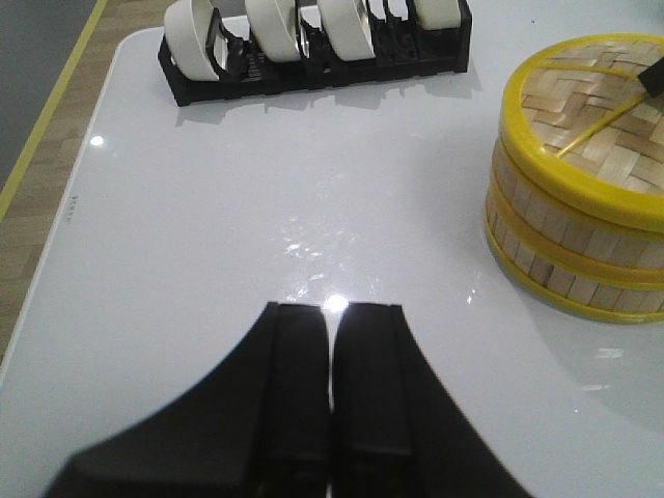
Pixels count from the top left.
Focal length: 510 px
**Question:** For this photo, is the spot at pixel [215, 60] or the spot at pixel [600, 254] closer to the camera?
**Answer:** The spot at pixel [600, 254].

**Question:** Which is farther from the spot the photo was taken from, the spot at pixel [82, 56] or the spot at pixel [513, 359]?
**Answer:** The spot at pixel [82, 56].

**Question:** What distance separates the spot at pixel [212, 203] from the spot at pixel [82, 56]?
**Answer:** Roughly 2122 mm.

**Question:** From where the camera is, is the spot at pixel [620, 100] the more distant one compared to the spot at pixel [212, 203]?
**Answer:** No.

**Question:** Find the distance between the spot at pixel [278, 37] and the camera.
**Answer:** Roughly 650 mm.

